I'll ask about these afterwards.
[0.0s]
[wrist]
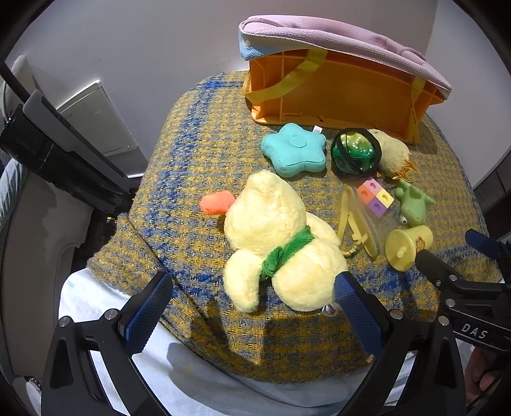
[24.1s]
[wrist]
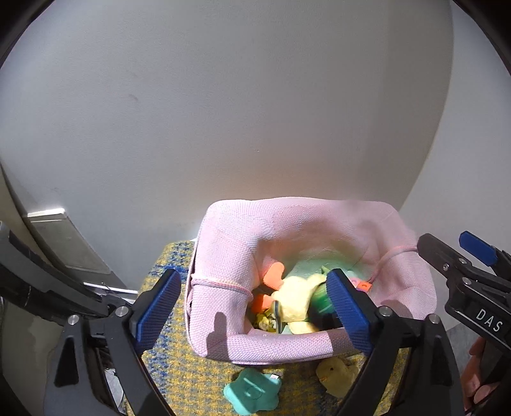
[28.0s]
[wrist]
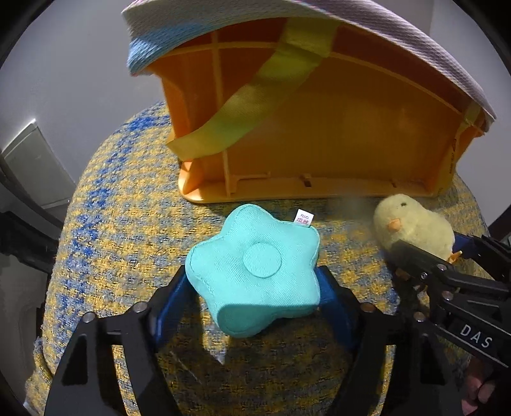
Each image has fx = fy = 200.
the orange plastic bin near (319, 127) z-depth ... 10.6 centimeters
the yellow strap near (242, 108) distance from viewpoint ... 8.1 centimeters
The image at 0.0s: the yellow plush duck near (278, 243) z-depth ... 13.9 centimeters
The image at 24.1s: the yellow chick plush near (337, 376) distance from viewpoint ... 18.6 centimeters
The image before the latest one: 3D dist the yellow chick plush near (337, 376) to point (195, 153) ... 40.0 centimeters
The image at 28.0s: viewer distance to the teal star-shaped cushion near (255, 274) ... 9.7 centimeters
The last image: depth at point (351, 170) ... 14.5 centimeters
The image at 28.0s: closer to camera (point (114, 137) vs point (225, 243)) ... point (225, 243)
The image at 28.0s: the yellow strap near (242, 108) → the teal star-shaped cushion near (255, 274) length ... 8.1 centimeters
